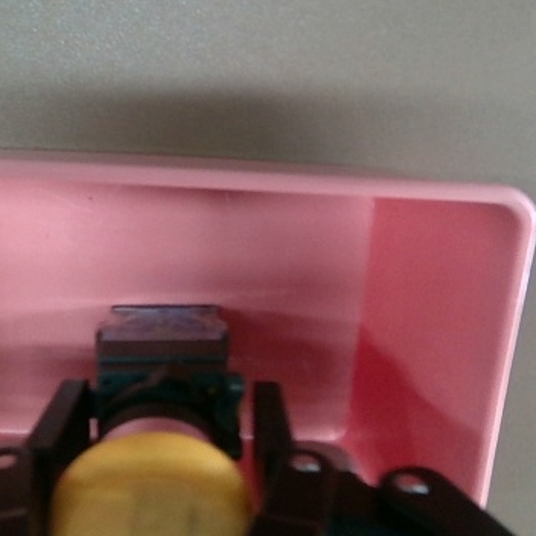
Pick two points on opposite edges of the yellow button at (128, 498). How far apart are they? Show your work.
Real size ~ 3.8 cm
Endpoints: (52, 498), (248, 498)
Size in pixels = 248 - 52 = 196 px
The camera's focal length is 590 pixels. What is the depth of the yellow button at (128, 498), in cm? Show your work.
Distance from the camera = focal length * real size / size in pixels = 590 * 3.8 / 196 = 11.4 cm
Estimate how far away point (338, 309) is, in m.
0.190
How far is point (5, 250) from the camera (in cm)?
17.8
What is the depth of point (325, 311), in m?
0.190
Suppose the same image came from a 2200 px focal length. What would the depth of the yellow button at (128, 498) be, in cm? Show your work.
Distance from the camera = focal length * real size / size in pixels = 2200 * 3.8 / 196 = 42.7 cm
